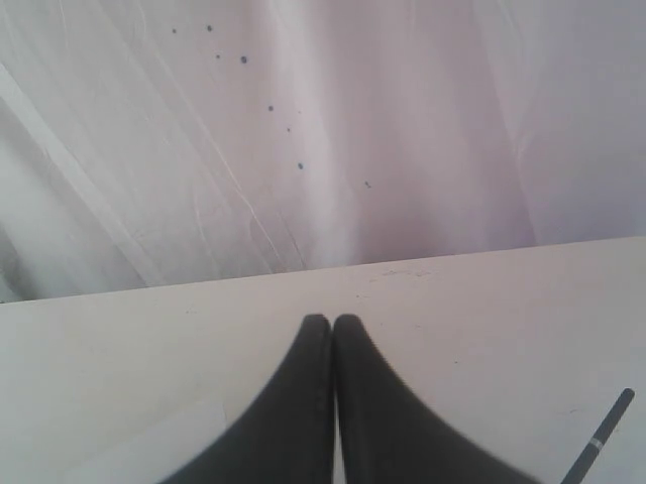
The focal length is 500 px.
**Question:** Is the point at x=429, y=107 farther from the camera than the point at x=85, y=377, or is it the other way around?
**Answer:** the point at x=85, y=377

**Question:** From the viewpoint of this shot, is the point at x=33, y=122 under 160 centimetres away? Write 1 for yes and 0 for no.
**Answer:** 1

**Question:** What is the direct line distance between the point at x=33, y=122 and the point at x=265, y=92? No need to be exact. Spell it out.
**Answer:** fifty-one centimetres

